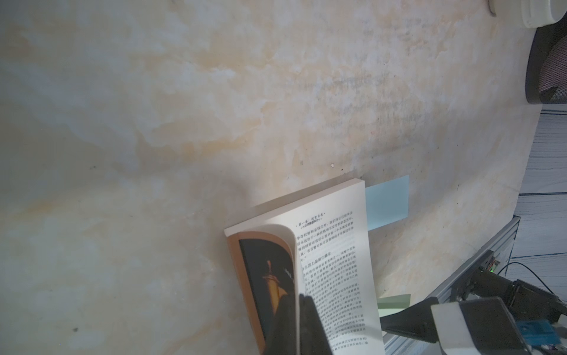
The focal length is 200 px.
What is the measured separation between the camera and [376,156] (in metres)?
0.225

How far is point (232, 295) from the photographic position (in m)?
0.174

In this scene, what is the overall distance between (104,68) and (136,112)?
0.023 meters

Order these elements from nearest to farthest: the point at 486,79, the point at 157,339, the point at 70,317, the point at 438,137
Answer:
the point at 70,317
the point at 157,339
the point at 438,137
the point at 486,79

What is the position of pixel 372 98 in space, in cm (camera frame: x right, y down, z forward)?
(8.7, -8.2, 20.4)

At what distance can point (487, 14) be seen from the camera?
27.2 centimetres

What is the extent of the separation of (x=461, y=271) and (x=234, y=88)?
56.7 centimetres

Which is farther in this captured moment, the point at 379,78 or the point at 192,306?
the point at 379,78

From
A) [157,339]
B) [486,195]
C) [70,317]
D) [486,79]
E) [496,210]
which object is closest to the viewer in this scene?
[70,317]

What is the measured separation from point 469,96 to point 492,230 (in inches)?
15.90

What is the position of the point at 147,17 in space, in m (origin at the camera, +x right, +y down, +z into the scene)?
(-0.078, -0.086, 0.110)

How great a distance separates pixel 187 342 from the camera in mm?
162

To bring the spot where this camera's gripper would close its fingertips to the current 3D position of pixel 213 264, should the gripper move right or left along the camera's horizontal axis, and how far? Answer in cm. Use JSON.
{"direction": "left", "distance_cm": 5.9}

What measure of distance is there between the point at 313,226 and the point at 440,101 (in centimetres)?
23.8

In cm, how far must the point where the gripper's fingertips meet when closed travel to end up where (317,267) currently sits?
11.5

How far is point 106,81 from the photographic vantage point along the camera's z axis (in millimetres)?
107

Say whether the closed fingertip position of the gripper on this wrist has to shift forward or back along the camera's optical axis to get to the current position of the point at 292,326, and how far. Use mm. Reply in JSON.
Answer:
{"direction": "back", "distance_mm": 24}

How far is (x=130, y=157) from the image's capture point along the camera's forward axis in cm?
11.9

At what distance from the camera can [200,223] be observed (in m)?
0.147

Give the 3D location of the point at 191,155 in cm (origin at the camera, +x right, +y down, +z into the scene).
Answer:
(-6.6, -1.8, 13.5)

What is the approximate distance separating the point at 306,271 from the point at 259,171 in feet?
0.344

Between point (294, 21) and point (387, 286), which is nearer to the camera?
point (294, 21)

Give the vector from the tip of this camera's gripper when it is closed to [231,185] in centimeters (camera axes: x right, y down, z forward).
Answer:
(-4.3, -4.9, 5.8)

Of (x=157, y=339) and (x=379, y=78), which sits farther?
(x=379, y=78)

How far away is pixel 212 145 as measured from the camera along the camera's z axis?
0.140m

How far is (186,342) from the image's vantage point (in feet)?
0.532

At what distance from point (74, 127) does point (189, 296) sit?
12.7 cm
